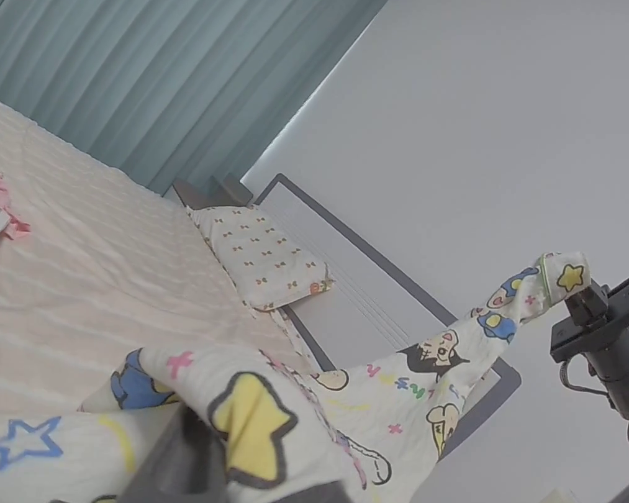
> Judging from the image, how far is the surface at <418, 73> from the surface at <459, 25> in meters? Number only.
0.38
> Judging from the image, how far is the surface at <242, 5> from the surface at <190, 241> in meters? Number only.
1.25
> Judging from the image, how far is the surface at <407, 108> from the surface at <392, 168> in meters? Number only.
0.34
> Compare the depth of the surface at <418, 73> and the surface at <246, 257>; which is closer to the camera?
surface at <246, 257>
